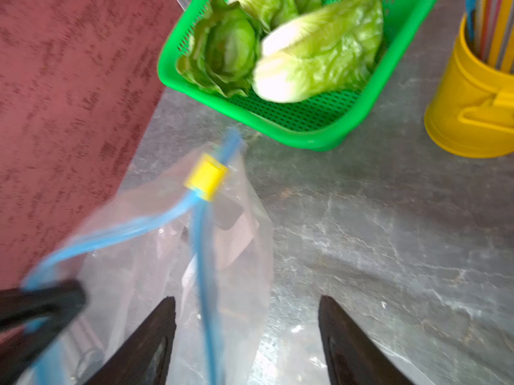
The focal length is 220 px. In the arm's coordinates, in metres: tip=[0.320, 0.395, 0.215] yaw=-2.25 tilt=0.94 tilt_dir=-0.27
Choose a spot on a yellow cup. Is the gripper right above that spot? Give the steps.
Yellow cup: at (490, 110)
Going straight down, the gripper lands at: (324, 291)
Offset right in the image ≈ 0.155 m
Offset up in the image ≈ 0.129 m
Image right, in the arm's axes = (cos(yaw), sin(yaw)) = (cos(-2.25), sin(-2.25)) = (-0.628, -0.778)
Image up, in the arm's axes = (-sin(yaw), cos(yaw)) = (0.778, -0.628)
Move = offset right · image right + offset up · image up = 0.155 · (-0.628, -0.778) + 0.129 · (0.778, -0.628) = (0.003, -0.202) m
Target = tip + move = (0.320, 0.395) + (0.003, -0.202) = (0.323, 0.193) m
Length of the move = √(0.003² + (-0.202)²) = 0.202 m
Lined up (within 0.02 m)? 0.202 ≥ 0.02, so no
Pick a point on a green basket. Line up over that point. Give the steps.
Green basket: at (314, 121)
Going straight down, the gripper lands at: (324, 291)
Offset right in the image ≈ 0.015 m (measured in the arm's xy plane; from this camera angle, the point appears left of the landing spot)
Offset up in the image ≈ 0.217 m
Image right, in the arm's axes = (cos(yaw), sin(yaw)) = (cos(-2.25), sin(-2.25)) = (-0.628, -0.778)
Image up, in the arm's axes = (-sin(yaw), cos(yaw)) = (0.778, -0.628)
Move = offset right · image right + offset up · image up = 0.015 · (-0.628, -0.778) + 0.217 · (0.778, -0.628) = (0.159, -0.148) m
Target = tip + move = (0.320, 0.395) + (0.159, -0.148) = (0.479, 0.247) m
Length of the move = √(0.159² + (-0.148)²) = 0.217 m
Lined up already (within 0.02 m)? 0.217 ≥ 0.02, so no
